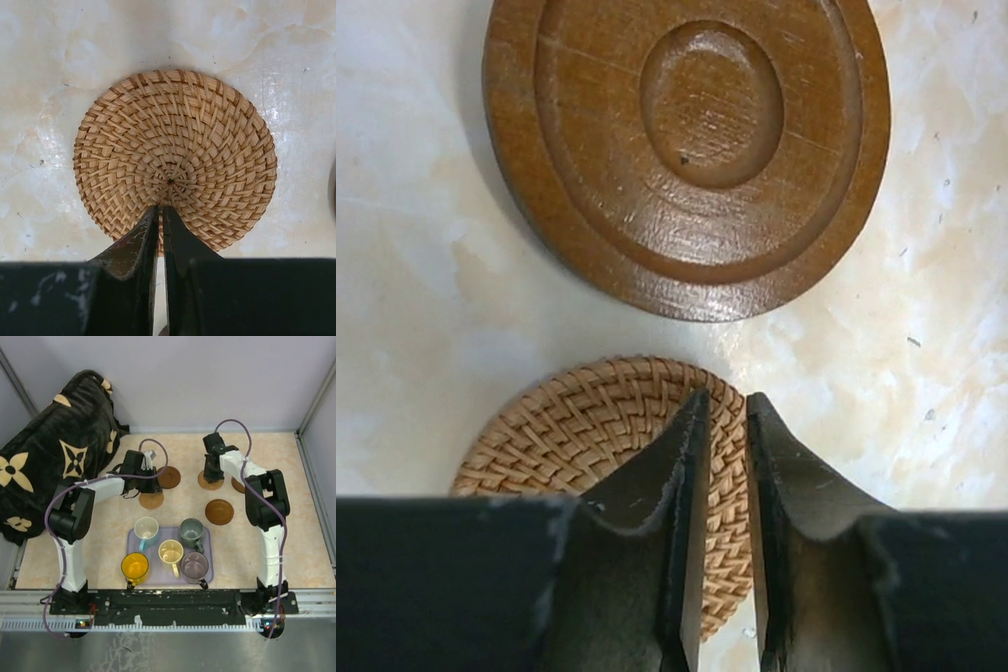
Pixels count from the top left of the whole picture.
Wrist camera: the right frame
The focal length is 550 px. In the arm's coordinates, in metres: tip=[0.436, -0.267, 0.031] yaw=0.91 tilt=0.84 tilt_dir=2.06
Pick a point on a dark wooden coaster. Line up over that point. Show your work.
Dark wooden coaster: at (686, 140)
Spot straight below the gripper: (718, 401)
Offset right in the picture ≈ -0.012 m
Offset up in the picture ≈ 0.069 m
Picture right, in the arm's axes = (cos(yaw), sin(yaw)) = (cos(0.91), sin(0.91)) = (0.614, 0.790)
Picture up, in the arm's axes = (-sin(yaw), cos(yaw)) = (-0.790, 0.614)
Move = offset right × picture right + offset up × picture up = -0.012 × (0.614, 0.790) + 0.069 × (-0.790, 0.614) = (-0.062, 0.033) m
Target = tip + move = (0.436, -0.267) + (-0.062, 0.033) = (0.374, -0.234) m
Distance to move = √((-0.062)² + 0.033²) = 0.070 m
Lined up to begin with (within 0.02 m)? 0.070 ≥ 0.02, so no
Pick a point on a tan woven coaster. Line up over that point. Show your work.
Tan woven coaster: at (592, 420)
Spot straight below the gripper: (718, 401)
Offset right in the picture ≈ -0.036 m
Offset up in the picture ≈ -0.001 m
Picture right, in the arm's axes = (cos(yaw), sin(yaw)) = (cos(0.91), sin(0.91)) = (0.614, 0.790)
Picture up, in the arm's axes = (-sin(yaw), cos(yaw)) = (-0.790, 0.614)
Move = offset right × picture right + offset up × picture up = -0.036 × (0.614, 0.790) + (-0.001) × (-0.790, 0.614) = (-0.021, -0.029) m
Target = tip + move = (0.436, -0.267) + (-0.021, -0.029) = (0.415, -0.296) m
Distance to move = √((-0.021)² + (-0.029)²) = 0.036 m
Lined up to begin with (within 0.02 m)? 0.036 ≥ 0.02, so no
